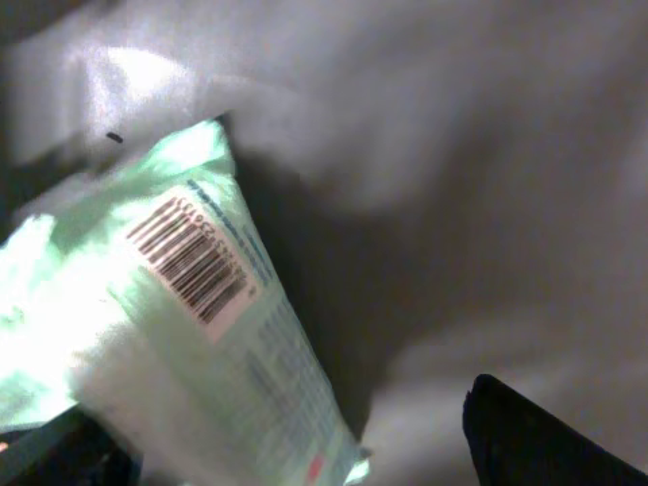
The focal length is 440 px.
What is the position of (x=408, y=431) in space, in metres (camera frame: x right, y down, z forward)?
(0.028, 0.063, 0.148)

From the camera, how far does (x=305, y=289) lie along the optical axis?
4.74 inches

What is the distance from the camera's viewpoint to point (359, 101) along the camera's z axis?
10.0 cm

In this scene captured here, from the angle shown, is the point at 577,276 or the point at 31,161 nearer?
the point at 31,161

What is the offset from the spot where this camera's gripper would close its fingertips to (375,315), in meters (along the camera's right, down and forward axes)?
(0.020, -0.013, 0.032)

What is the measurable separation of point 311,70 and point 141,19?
3.6 cm

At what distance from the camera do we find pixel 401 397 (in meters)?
0.141

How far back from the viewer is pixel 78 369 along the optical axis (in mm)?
74

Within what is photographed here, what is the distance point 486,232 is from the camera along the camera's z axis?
0.389 ft

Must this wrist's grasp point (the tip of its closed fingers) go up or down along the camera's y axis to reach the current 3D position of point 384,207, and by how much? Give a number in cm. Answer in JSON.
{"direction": "up", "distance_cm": 4.3}

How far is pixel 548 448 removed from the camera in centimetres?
6.7

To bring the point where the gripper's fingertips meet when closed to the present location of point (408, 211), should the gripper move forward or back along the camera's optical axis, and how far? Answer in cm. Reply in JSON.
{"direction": "forward", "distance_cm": 1.8}

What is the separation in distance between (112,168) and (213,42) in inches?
1.47

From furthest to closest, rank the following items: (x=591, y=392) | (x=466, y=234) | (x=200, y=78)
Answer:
(x=591, y=392), (x=466, y=234), (x=200, y=78)

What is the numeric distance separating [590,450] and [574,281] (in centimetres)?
7.4

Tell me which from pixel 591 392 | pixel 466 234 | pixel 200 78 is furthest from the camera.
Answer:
pixel 591 392

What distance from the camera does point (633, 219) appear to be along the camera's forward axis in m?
0.121

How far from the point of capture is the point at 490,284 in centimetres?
12.6

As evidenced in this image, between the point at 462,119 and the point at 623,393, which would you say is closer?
the point at 462,119

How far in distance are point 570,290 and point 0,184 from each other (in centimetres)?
15.0

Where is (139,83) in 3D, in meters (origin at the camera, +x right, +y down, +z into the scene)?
(-0.040, -0.035, 0.093)

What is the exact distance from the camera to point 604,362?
0.143m

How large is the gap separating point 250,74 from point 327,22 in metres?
0.020

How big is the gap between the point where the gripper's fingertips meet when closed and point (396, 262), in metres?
0.045

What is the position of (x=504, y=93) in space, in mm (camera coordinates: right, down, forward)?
(41, -34, 102)

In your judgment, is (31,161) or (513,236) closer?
(31,161)
